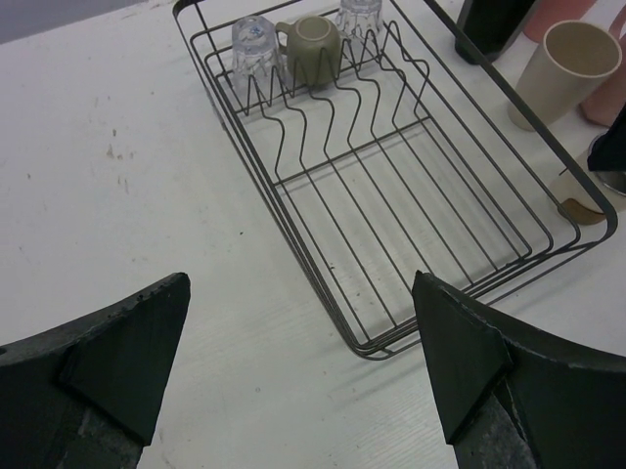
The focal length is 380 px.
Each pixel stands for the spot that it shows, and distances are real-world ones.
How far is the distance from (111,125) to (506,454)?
51.8 centimetres

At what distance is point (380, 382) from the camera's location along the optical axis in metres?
0.365

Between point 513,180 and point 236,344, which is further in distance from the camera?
point 513,180

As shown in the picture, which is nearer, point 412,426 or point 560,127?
point 412,426

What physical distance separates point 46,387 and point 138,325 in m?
0.037

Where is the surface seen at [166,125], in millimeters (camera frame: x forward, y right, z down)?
(465, -187, -137)

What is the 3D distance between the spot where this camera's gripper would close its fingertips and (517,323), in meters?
0.079

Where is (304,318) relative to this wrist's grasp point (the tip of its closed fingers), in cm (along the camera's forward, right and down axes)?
(23.7, -0.6, 5.7)

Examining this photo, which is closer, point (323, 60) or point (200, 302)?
point (200, 302)

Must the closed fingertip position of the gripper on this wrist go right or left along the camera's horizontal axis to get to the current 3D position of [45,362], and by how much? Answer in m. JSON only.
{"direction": "left", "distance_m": 0.045}

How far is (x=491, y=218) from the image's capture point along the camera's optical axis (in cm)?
42.5

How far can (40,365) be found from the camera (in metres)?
0.073

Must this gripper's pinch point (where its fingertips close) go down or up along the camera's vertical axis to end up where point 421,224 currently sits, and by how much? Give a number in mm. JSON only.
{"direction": "up", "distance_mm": 39}

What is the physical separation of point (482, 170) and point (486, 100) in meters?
0.107

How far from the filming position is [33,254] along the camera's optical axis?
404mm

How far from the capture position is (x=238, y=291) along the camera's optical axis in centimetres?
39.4

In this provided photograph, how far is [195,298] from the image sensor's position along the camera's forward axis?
390 mm

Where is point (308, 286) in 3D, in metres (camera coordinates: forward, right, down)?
(0.397, -0.011, 0.051)

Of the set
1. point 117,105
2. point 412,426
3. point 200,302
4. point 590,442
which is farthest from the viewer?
point 117,105

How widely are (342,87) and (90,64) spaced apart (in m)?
0.334

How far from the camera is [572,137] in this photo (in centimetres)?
47.1

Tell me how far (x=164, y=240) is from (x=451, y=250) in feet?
1.018

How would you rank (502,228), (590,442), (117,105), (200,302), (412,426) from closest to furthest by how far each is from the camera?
1. (590,442)
2. (412,426)
3. (200,302)
4. (502,228)
5. (117,105)

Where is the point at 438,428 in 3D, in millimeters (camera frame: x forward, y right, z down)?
(352, 111, 178)

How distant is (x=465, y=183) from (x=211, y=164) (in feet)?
0.974

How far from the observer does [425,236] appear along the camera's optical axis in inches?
16.50

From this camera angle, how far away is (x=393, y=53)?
0.513 meters
